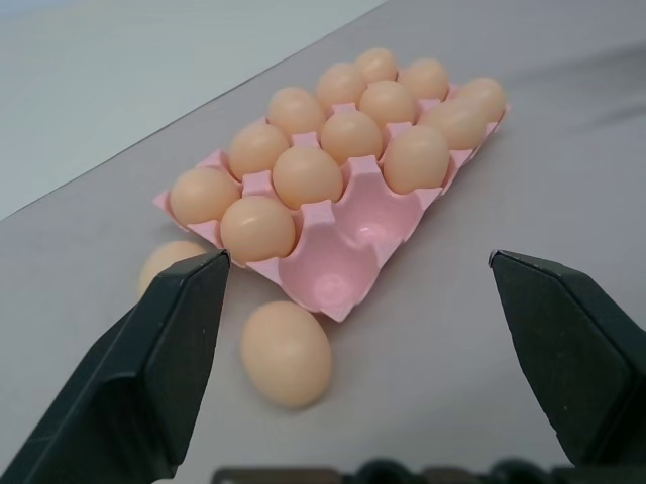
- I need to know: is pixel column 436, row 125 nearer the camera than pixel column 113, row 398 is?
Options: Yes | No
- No
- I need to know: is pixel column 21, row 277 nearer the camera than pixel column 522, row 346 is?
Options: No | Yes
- No
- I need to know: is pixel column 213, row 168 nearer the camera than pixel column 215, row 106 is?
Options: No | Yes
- Yes
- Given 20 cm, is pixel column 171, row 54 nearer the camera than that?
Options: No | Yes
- No
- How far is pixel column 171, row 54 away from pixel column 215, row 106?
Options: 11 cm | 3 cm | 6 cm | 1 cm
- 11 cm
